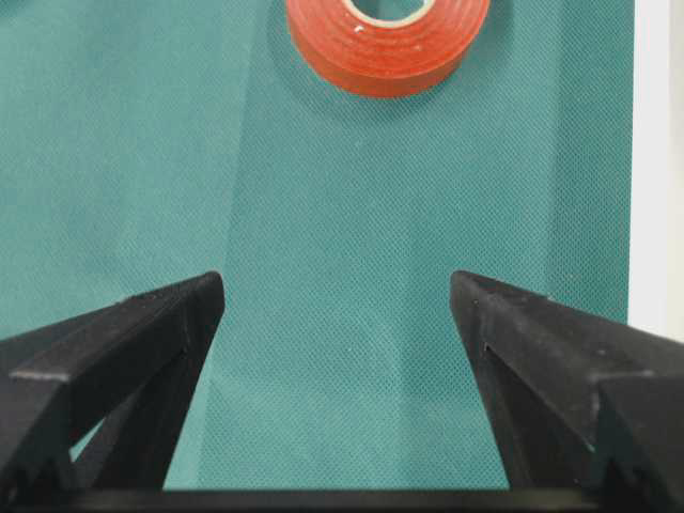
Q1. Is the spot at pixel x=53, y=491 set back farther from the camera than the spot at pixel x=128, y=56?
A1. No.

Q2. From where this photo was taken, how far away is the red-orange roll at x=386, y=37? Answer in mm.
A2. 243 millimetres.

Q3. Is the gap between the camera and the spot at pixel x=112, y=401 smaller than 50 millimetres?
A3. No.

Q4. Quick one: depth of the spot at pixel x=599, y=196? Answer in mm.
A4. 256 millimetres.

Q5. Does the spot at pixel x=34, y=384 sit beyond the 100 millimetres mark from the camera?
A5. No.

Q6. What's the distance from my viewpoint to the spot at pixel x=535, y=67? Answer in mm.
A6. 262 millimetres.

